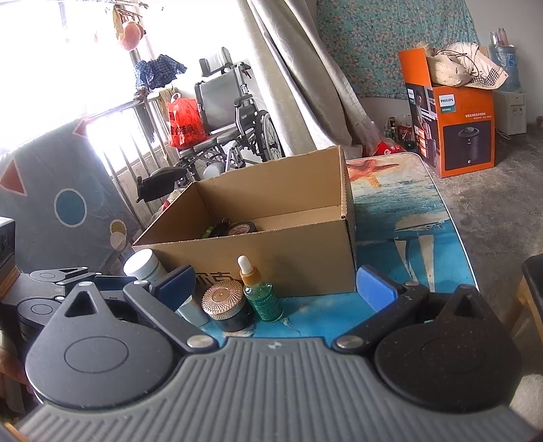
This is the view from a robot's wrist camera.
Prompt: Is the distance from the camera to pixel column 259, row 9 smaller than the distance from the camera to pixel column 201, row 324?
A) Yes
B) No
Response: B

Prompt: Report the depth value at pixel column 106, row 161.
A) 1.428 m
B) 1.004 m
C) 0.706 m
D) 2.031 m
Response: A

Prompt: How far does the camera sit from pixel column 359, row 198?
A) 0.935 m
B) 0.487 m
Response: B

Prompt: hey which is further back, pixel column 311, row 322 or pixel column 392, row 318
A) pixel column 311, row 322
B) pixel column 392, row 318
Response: A

